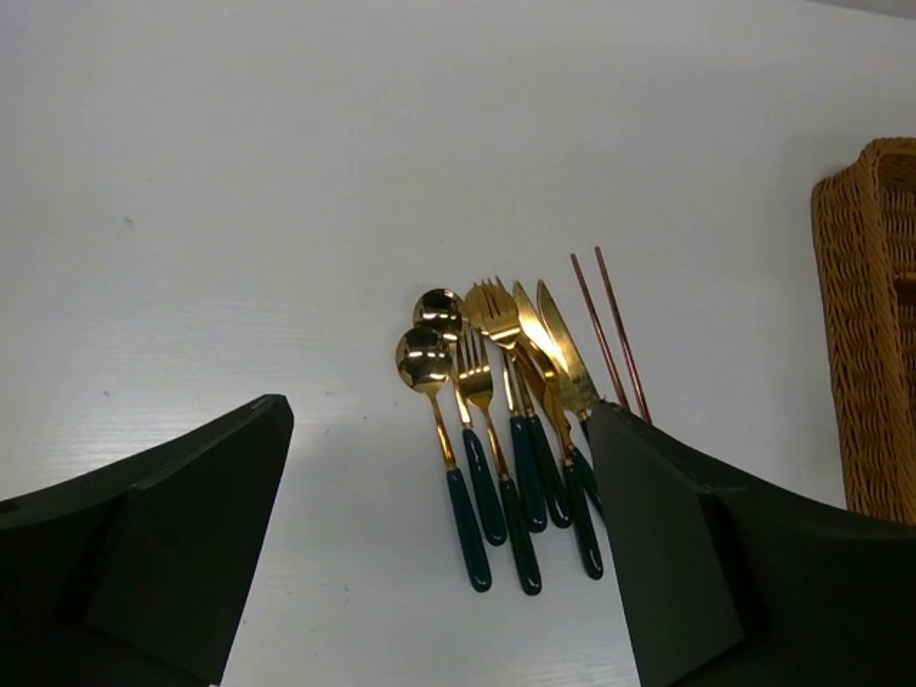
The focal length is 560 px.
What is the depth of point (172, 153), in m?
0.391
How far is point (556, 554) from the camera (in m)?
0.400
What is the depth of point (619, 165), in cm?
47.3
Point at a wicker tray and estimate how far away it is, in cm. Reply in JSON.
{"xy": [863, 211], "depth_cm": 45.1}
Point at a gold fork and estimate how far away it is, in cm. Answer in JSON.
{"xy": [473, 361], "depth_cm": 40.6}
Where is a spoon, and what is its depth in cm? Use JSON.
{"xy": [421, 354], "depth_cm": 38.9}
